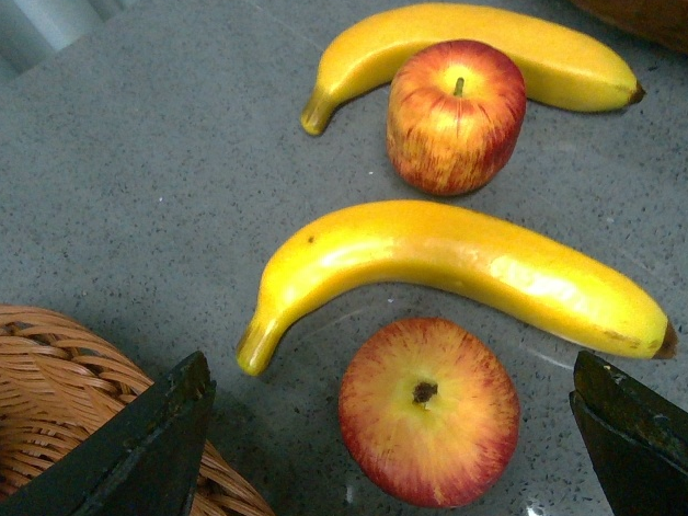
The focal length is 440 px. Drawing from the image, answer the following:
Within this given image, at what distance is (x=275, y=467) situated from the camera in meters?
0.20

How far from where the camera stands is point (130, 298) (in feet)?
0.82

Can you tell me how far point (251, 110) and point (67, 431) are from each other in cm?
22.2

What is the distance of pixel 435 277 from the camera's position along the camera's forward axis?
204 mm

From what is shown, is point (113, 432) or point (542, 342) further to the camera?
point (542, 342)

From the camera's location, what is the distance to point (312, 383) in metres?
0.22

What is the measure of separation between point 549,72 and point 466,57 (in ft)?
0.23

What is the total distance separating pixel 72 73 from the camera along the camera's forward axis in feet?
1.17

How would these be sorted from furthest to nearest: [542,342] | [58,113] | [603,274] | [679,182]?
[58,113], [679,182], [542,342], [603,274]

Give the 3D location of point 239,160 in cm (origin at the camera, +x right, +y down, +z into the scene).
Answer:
(-6.8, -6.4, 28.6)

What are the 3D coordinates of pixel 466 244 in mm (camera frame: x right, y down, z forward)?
(54, -6, 195)

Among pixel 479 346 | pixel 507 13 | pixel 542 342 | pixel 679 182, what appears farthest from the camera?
pixel 507 13

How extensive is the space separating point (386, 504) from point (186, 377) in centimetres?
14.2

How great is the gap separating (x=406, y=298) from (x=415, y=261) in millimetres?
34

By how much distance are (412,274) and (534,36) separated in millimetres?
160

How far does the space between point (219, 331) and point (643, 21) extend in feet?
1.03

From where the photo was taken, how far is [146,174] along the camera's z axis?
0.29m

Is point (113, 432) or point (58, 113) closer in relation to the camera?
point (113, 432)

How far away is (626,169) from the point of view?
0.804 feet

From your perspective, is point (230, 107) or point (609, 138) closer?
point (609, 138)

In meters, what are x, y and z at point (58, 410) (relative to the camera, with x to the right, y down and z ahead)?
(-0.133, 0.071, 0.201)

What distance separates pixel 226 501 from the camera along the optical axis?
13.7cm

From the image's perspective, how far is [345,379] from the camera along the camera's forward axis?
0.16 m
